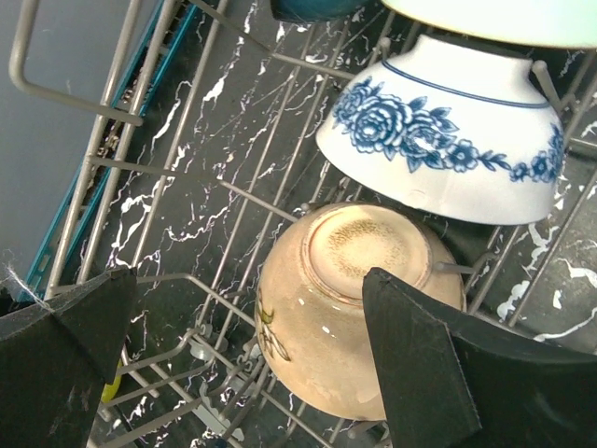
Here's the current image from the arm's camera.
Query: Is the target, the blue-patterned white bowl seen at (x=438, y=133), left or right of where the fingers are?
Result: right
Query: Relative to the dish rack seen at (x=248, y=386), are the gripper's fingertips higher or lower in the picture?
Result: higher
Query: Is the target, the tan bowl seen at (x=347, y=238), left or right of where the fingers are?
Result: right
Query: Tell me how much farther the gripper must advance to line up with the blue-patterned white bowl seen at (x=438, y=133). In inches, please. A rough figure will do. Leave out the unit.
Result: 2
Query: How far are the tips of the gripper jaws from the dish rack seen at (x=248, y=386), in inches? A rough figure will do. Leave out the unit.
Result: 10
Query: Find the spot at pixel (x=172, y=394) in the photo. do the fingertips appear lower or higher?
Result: higher
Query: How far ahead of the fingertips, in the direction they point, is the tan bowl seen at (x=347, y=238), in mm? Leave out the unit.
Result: 38
